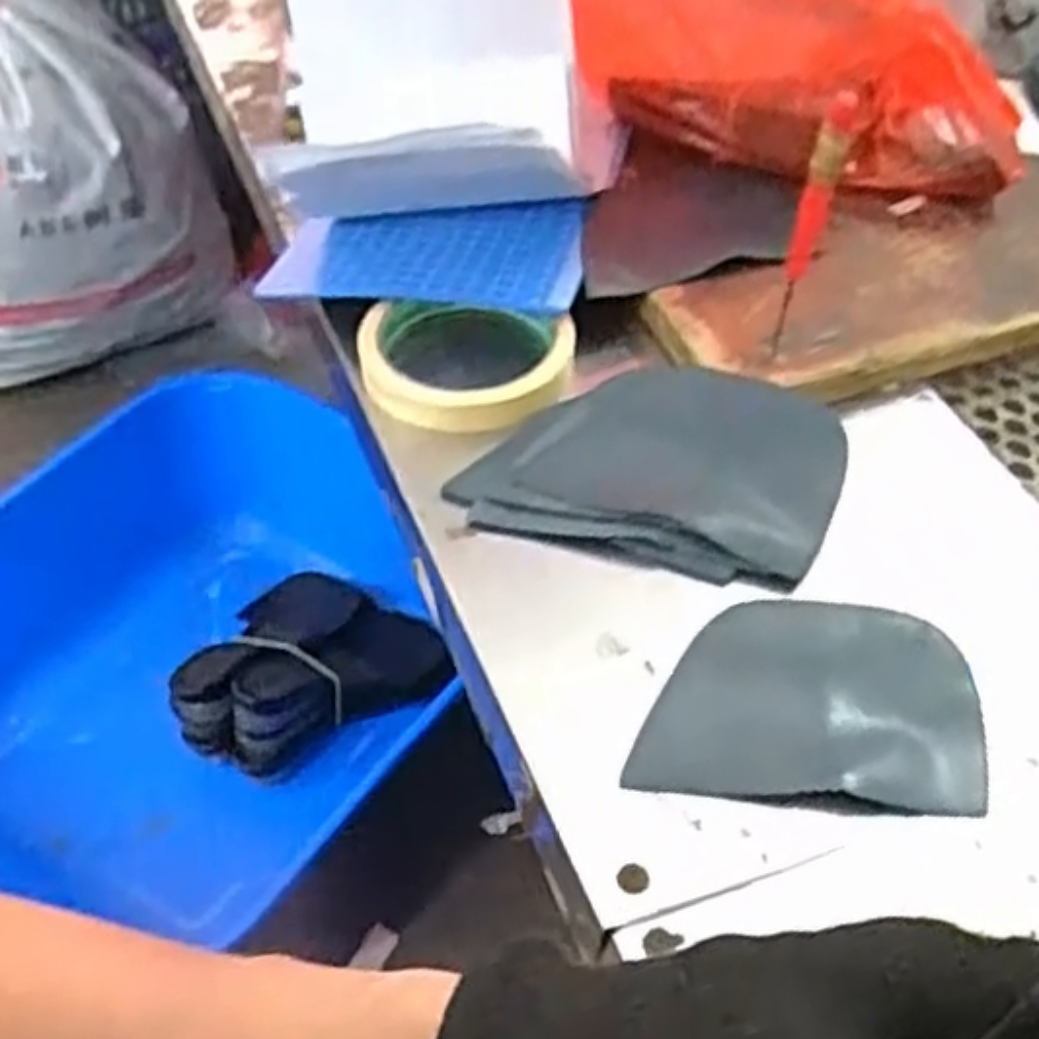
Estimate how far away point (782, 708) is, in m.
0.41
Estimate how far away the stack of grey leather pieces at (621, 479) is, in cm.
49.2
